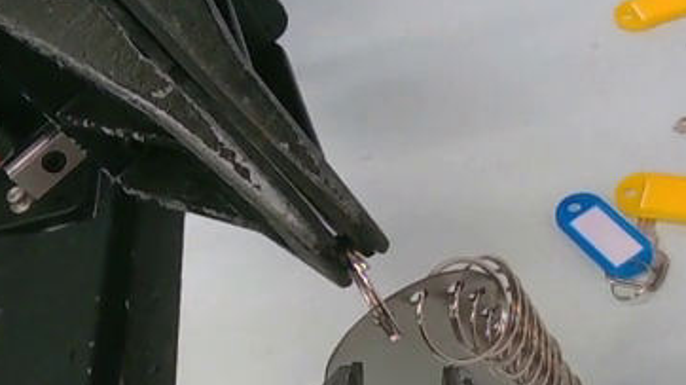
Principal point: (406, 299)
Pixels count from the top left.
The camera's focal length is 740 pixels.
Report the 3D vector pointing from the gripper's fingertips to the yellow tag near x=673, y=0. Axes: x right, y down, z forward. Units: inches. (5.2, -6.4, 8.2)
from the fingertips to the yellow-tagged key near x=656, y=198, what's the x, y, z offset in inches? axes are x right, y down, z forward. (4.2, -2.3, 6.3)
